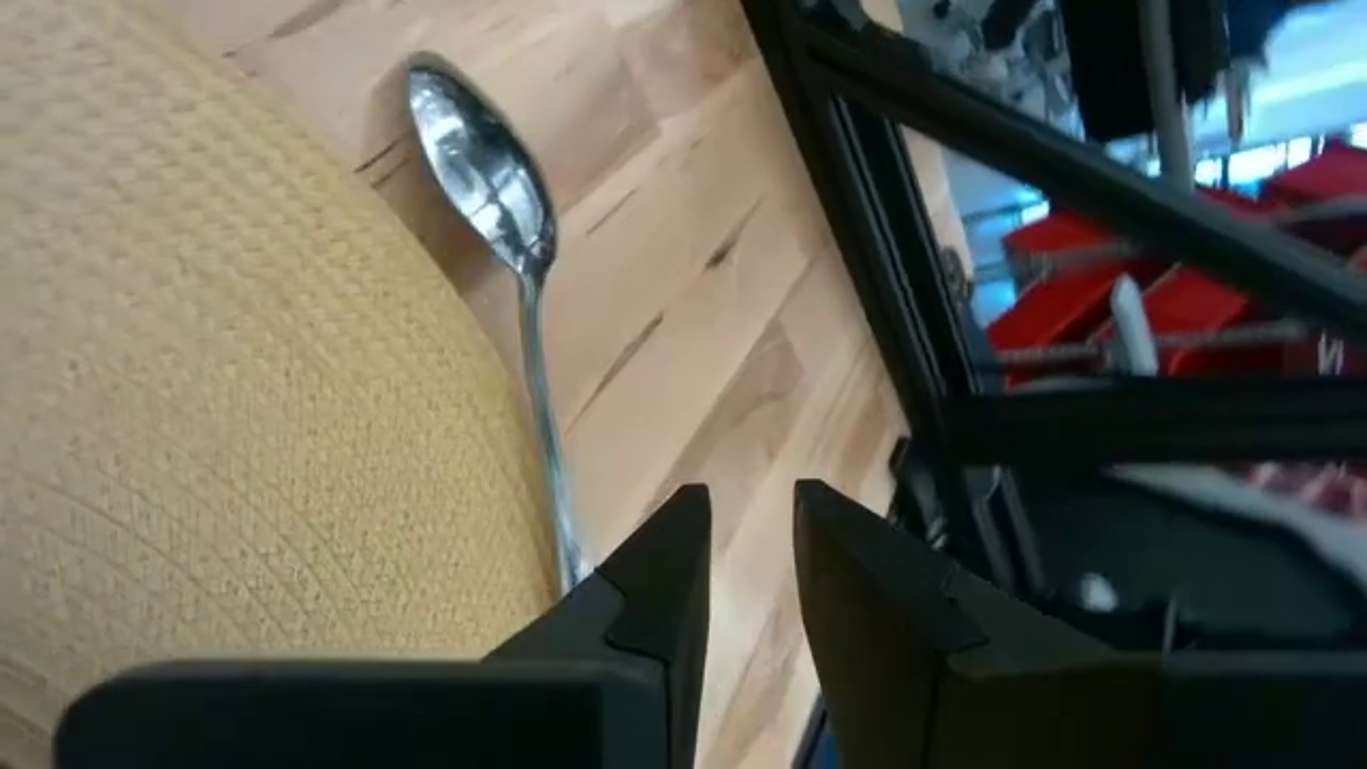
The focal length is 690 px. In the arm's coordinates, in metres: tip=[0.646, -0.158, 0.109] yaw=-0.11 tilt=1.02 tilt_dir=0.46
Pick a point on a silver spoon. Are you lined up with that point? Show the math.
Silver spoon: at (481, 161)
Spot straight below the gripper: (418, 501)
Offset right in the picture ≈ 0.009 m
Offset up in the picture ≈ 0.088 m
Picture right, in the arm's axes = (cos(yaw), sin(yaw)) = (cos(-0.11), sin(-0.11)) = (0.994, -0.110)
Picture up, in the arm's axes = (-sin(yaw), cos(yaw)) = (0.110, 0.994)
Move = offset right × picture right + offset up × picture up = 0.009 × (0.994, -0.110) + 0.088 × (0.110, 0.994) = (0.019, 0.086) m
Target = tip + move = (0.646, -0.158) + (0.019, 0.086) = (0.665, -0.072) m
Length of the move = √(0.019² + 0.086²) = 0.088 m
Lined up (within 0.02 m)? 0.088 ≥ 0.02, so no
